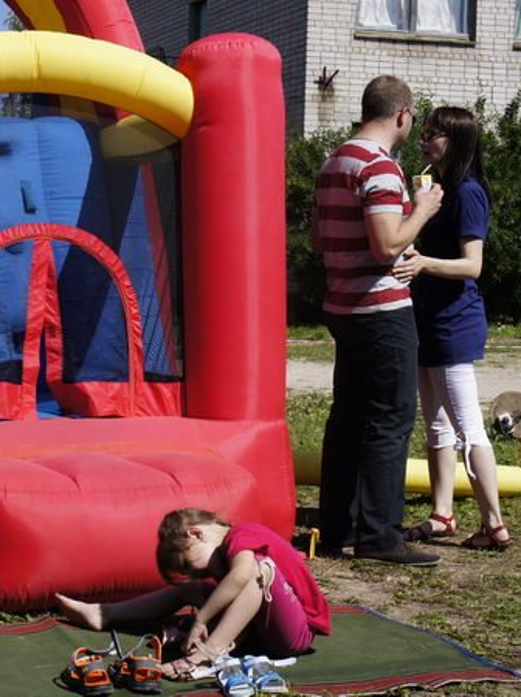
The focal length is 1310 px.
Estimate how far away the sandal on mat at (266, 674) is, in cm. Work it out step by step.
Edge pixels: (244, 657), (289, 693)
True size: about 16.7 cm
Size in pixels = sqrt((289 - 244)^2 + (693 - 657)^2) = 58 px
Distance = focal length * true size / size in pixels = 1310 * 16.7 / 58 = 377.2 cm
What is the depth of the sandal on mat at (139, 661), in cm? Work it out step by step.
Edge pixels: (147, 635), (147, 694)
True size: about 17.2 cm
Size in pixels = 694 - 635 = 59 px
Distance = focal length * true size / size in pixels = 1310 * 17.2 / 59 = 381.9 cm
